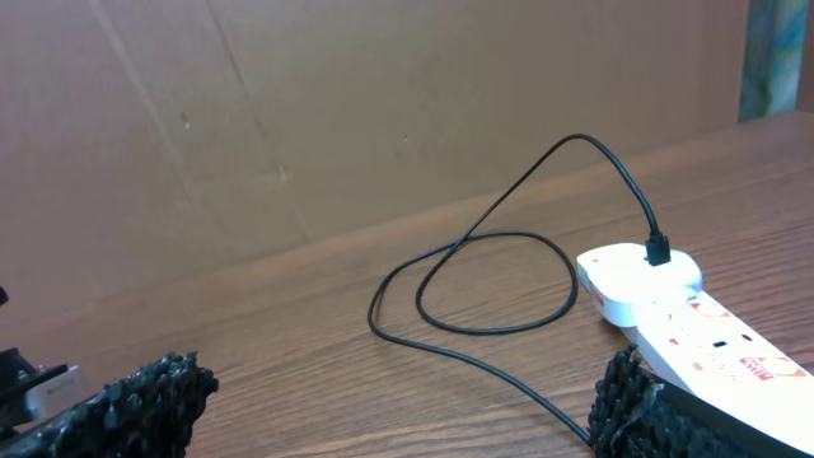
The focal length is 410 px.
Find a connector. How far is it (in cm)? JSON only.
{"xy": [656, 243], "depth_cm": 29.2}
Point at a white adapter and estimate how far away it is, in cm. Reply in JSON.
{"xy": [705, 351], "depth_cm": 25.4}
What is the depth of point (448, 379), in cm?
33.3
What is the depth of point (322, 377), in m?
0.378
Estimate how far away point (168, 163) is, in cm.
59.8
